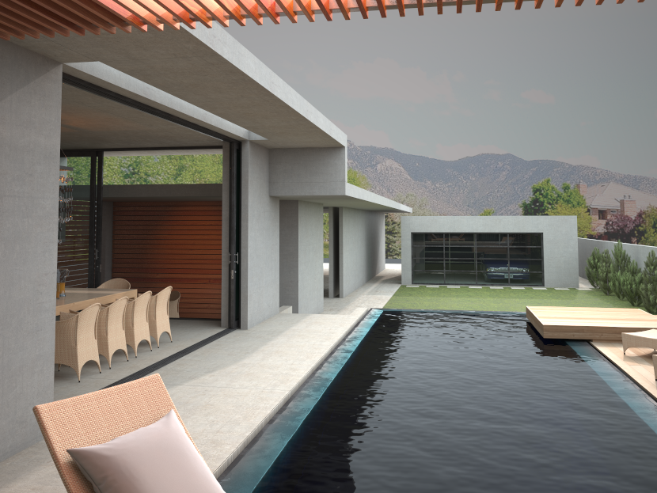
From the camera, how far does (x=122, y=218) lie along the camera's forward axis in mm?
17300

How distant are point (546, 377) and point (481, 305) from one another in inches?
514

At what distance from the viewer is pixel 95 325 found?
346 inches

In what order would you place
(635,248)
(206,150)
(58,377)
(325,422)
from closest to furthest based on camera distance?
(325,422) < (58,377) < (206,150) < (635,248)

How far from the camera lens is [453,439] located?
6212mm

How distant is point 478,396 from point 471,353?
2.53 m

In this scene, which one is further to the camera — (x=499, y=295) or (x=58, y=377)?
(x=499, y=295)

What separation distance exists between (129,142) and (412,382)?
689 centimetres

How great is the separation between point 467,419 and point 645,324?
18.9 ft

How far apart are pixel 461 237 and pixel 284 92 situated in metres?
21.2

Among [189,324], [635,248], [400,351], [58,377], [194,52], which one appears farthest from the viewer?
[635,248]

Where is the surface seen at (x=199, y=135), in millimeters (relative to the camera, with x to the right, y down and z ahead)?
(-2134, -1831, 11409)

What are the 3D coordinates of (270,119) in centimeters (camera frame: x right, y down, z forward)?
(-82, -177, 966)

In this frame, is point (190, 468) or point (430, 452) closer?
point (190, 468)

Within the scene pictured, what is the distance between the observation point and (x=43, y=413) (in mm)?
2742

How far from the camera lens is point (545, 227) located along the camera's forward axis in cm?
2786

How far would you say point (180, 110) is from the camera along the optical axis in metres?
8.88

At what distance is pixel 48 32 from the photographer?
4.45 m

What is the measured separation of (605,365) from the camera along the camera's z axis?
30.9 ft

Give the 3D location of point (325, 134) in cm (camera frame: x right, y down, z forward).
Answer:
(-4, -183, 1128)

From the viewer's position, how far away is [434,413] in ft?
23.0

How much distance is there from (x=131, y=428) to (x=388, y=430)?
12.3 feet

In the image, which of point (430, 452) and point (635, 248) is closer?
point (430, 452)
